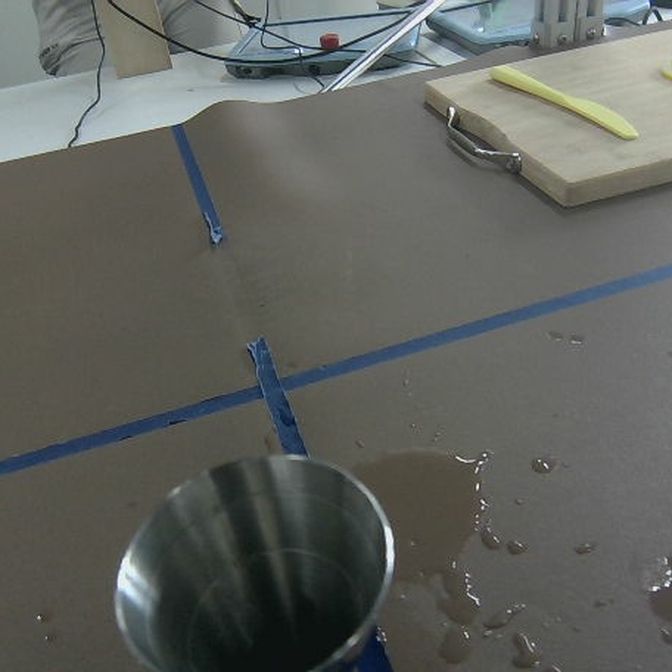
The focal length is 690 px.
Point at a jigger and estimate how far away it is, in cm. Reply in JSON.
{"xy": [255, 578], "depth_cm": 15.9}
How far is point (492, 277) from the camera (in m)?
0.383
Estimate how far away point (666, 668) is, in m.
0.209
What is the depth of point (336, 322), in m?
0.367
